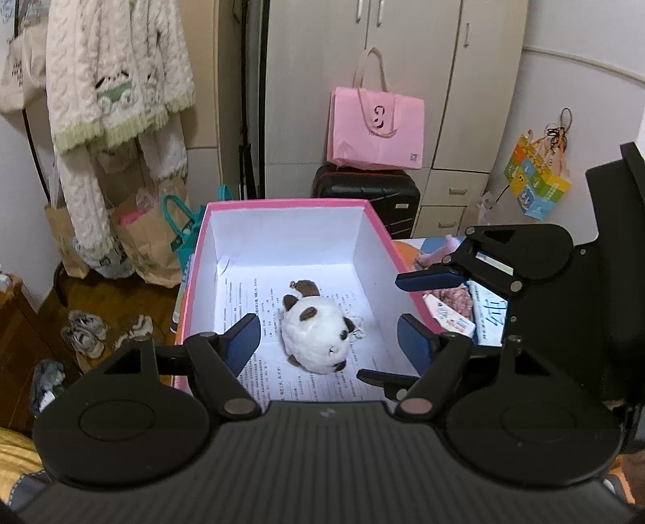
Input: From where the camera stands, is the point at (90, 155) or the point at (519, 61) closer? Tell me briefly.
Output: The point at (90, 155) is closer to the camera.
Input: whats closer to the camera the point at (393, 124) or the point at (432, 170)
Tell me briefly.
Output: Pretty sure it's the point at (393, 124).
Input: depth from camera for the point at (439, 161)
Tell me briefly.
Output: Approximately 1.160 m.
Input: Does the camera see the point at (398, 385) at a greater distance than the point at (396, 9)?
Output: No
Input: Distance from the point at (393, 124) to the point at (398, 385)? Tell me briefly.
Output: I'd say 0.921 m.
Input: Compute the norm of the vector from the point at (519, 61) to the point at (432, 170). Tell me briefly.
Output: Best guess: 0.657 m.
